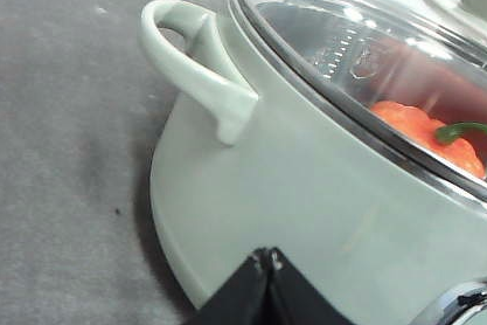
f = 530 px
Q: How big is the sideways gap from the hand to the orange-red pumpkin located at (424, 131), and which way? [millimeters]
A: Right: 86 millimetres.
Q: For the steamer located at (305, 215), what's the left/right correction for the gripper? [millimeters]
A: Right: 14 millimetres.
Q: Along the viewing direction, how far away is the orange-red pumpkin located at (424, 131)? [millimeters]
A: 290 millimetres.
